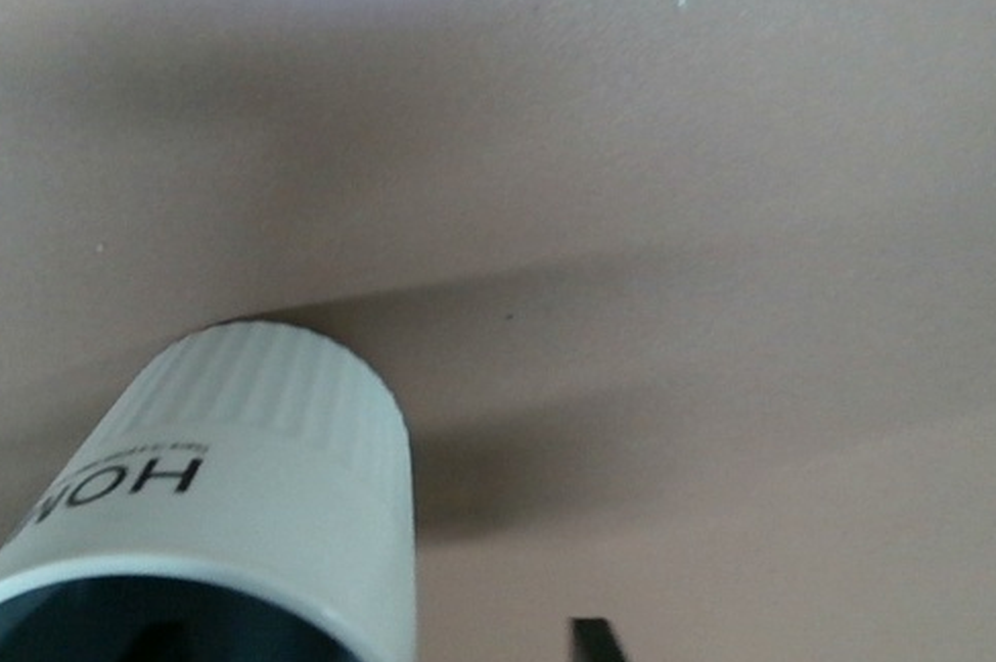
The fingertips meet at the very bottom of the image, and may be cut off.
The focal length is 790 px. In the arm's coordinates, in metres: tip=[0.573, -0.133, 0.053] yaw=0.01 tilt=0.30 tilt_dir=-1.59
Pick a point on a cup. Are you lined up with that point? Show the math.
Cup: pixel (254, 475)
Going straight down, the gripper lands at: (380, 642)
Error right in the image ≈ -0.020 m
Error up in the image ≈ 0.046 m
Image right, in the arm's axes = (cos(yaw), sin(yaw)) = (cos(0.01), sin(0.01)) = (1.000, 0.010)
Image up, in the arm's axes = (-sin(yaw), cos(yaw)) = (-0.010, 1.000)
Move = error right × image right + error up × image up = -0.020 × (1.000, 0.010) + 0.046 × (-0.010, 1.000) = (-0.020, 0.046) m
Target = tip + move = (0.573, -0.133) + (-0.020, 0.046) = (0.553, -0.087) m
Length of the move = √((-0.020)² + 0.046²) = 0.050 m
Lined up (within 0.02 m)? 0.050 ≥ 0.02, so no
